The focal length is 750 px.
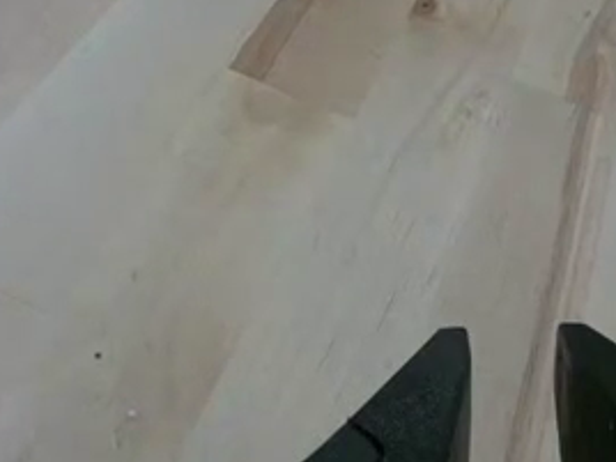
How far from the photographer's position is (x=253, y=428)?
0.609 feet

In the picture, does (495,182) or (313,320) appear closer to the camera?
(313,320)

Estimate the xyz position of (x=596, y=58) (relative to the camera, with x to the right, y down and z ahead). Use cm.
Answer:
(11.1, -6.7, 27.2)

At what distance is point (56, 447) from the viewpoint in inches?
7.09

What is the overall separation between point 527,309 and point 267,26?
13.0cm

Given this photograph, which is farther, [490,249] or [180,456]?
[490,249]

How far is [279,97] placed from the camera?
242 millimetres

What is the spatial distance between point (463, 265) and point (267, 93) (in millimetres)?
84

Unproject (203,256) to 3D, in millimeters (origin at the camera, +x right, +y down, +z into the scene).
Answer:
(-27, 7, 210)

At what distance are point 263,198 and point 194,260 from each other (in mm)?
28

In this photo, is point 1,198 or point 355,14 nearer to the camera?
point 1,198

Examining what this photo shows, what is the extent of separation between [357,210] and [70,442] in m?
0.096

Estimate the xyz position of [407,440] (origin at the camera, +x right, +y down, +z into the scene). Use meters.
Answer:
(0.010, 0.020, 0.070)

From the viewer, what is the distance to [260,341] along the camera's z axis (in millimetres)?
198

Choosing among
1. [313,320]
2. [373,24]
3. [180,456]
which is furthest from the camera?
[373,24]

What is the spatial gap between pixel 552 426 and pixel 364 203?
8.4 cm

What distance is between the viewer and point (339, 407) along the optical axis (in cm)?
19.0

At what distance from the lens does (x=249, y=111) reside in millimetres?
238

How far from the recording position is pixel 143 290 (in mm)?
202

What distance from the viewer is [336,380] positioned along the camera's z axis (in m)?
0.194

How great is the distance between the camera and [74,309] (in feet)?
0.650

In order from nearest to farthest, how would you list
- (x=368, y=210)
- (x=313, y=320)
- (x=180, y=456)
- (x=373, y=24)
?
(x=180, y=456) → (x=313, y=320) → (x=368, y=210) → (x=373, y=24)

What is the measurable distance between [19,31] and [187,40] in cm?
4.9
